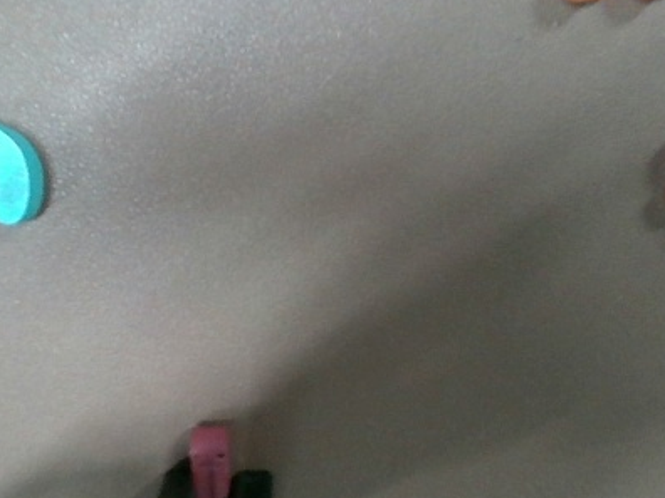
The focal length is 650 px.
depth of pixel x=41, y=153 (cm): 13.4
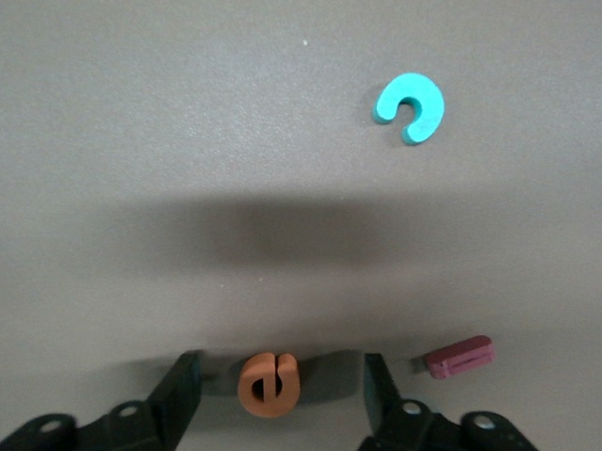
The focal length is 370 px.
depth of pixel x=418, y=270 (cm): 15.0
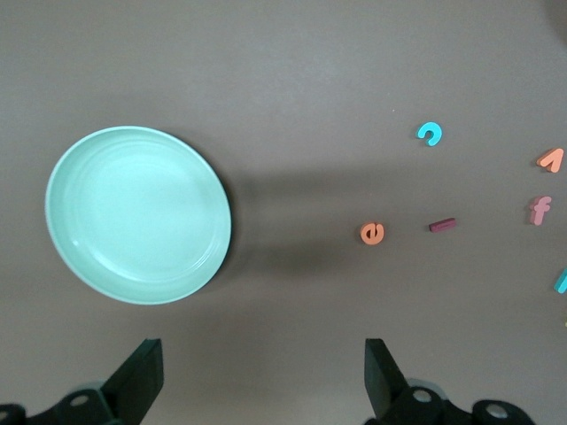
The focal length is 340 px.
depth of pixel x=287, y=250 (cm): 40.0
